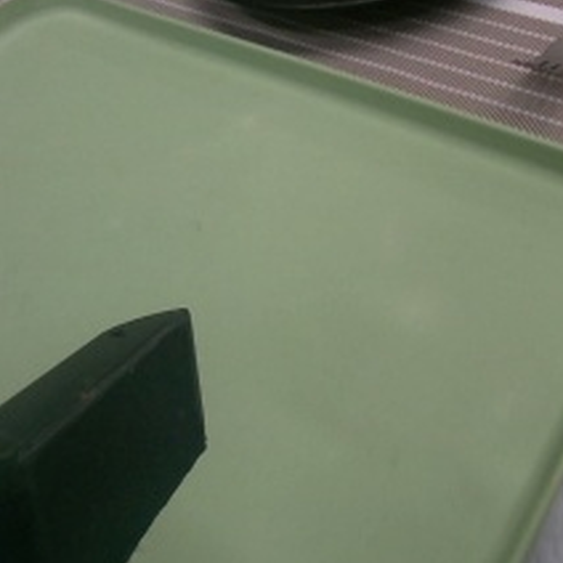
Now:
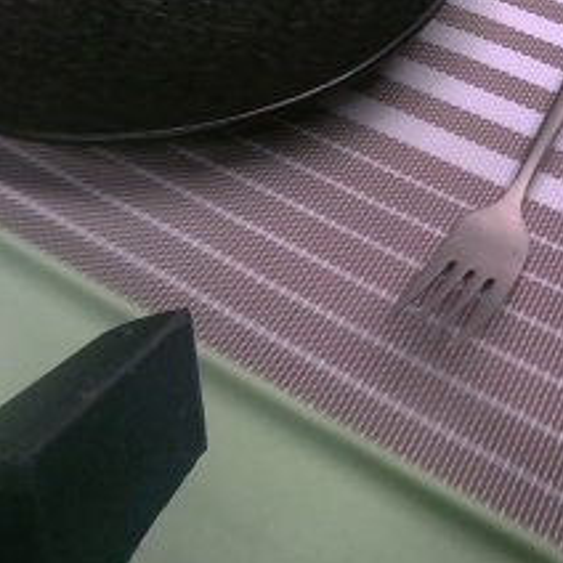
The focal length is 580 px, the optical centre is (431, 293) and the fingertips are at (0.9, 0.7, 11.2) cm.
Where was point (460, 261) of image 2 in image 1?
[551, 61]
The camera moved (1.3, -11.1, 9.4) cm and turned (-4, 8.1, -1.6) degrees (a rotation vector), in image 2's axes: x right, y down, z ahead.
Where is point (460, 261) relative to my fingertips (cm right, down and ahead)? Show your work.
Same point in image 1: (551, 61)
Lens distortion: small
With the camera's turn undone = (551, 61) rotated by (4, -8.1, 1.6) degrees = (477, 20)
Parallax in y = 20 - 261 = -241 px
Pixels from centre = 20 - 293 = -273 px
Depth = (focal length · move down - pixels from centre · move ahead) / parallax = (580 · (-11.1) - (-273) · 9.4) / (-241) = (-6438 - (-2566.2)) / (-241) = -3871.8 / (-241) = 16.1 cm
Right of the camera = (x - centre x) · depth / focal length = (460 - 431) · 16.1 / 580 = 0.8 cm
Down from the camera = (y - centre y) · depth / focal length = (261 - 293) · 16.1 / 580 = -0.9 cm
Offset = (right, down, depth) - fingertips = (0.8, -0.9, 16.1) - (0.9, 0.7, 11.2) = (-0.1, -1.6, 4.9) cm
Between the fingers? no
